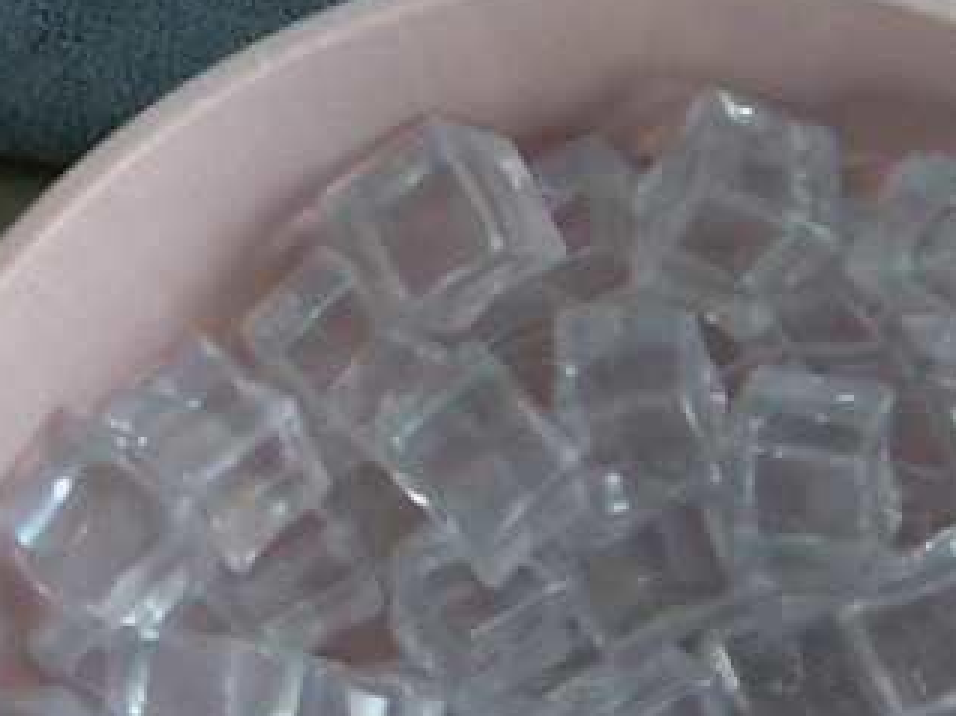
Prompt: To tow the pink bowl @ (154, 241) toward the nearer side edge of the picture, do you pull it right?
Response: no

Prompt: To keep the part of the pink bowl @ (154, 241) in the shot while discarding one half, left or right, which half goes?
Response: right

